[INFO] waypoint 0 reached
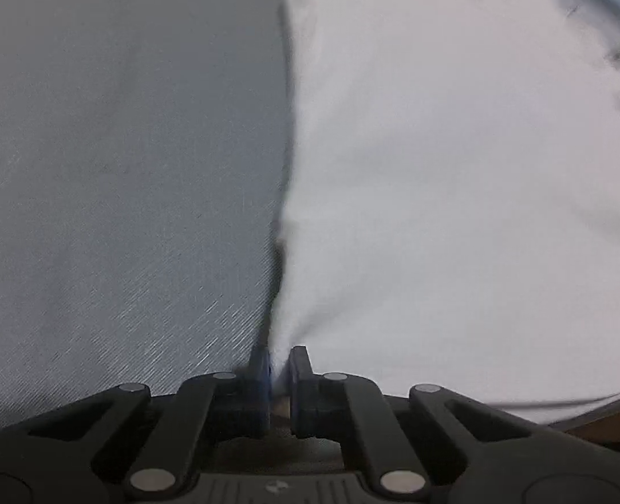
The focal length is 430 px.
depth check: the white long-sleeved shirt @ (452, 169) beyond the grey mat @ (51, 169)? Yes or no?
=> yes
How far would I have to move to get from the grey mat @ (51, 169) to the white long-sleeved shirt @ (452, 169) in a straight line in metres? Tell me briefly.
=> Around 0.201 metres.
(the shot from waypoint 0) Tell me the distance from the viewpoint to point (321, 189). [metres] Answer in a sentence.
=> It's roughly 0.192 metres from the lens.
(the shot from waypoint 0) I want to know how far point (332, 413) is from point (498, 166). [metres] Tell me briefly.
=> roughly 0.192 metres
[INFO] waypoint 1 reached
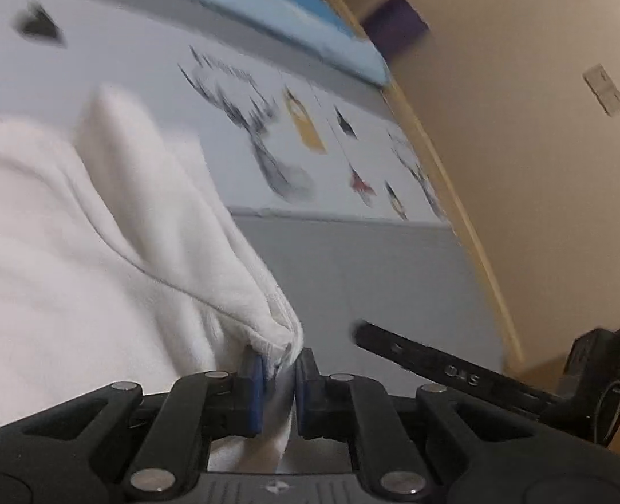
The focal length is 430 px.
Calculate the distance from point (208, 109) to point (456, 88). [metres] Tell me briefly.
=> Approximately 1.228 metres.
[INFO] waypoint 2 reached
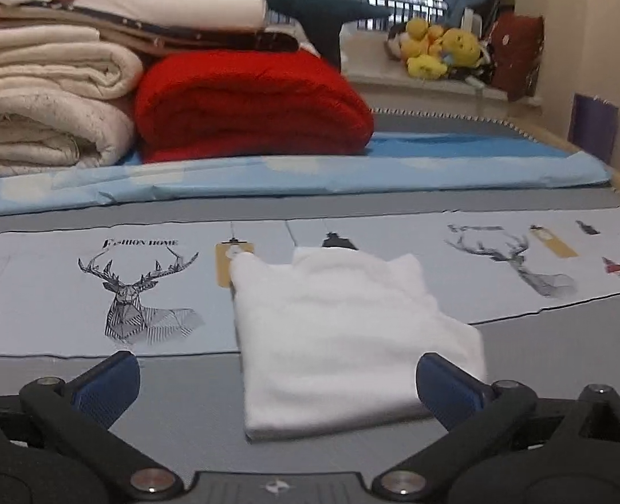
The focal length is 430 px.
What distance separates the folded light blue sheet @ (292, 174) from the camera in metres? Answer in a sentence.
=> Its depth is about 0.888 metres.
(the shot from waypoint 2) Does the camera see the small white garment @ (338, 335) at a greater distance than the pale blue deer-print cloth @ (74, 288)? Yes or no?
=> no
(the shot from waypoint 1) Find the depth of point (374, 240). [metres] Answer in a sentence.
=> That's 0.671 metres.
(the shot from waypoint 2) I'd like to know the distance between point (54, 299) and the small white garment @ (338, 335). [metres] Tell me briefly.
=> 0.383 metres or so.
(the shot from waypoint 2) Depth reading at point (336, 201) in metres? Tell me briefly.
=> 0.831 metres, roughly.
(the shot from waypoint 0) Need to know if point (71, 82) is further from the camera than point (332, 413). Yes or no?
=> yes
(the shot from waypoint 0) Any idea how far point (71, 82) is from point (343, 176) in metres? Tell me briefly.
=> roughly 0.148 metres
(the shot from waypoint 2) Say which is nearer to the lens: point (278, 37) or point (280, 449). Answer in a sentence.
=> Point (280, 449) is in front.
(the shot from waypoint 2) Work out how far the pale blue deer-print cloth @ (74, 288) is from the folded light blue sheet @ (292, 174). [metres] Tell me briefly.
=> roughly 0.509 metres
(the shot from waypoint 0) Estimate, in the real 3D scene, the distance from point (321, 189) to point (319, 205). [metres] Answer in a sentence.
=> I'd say 0.008 metres.
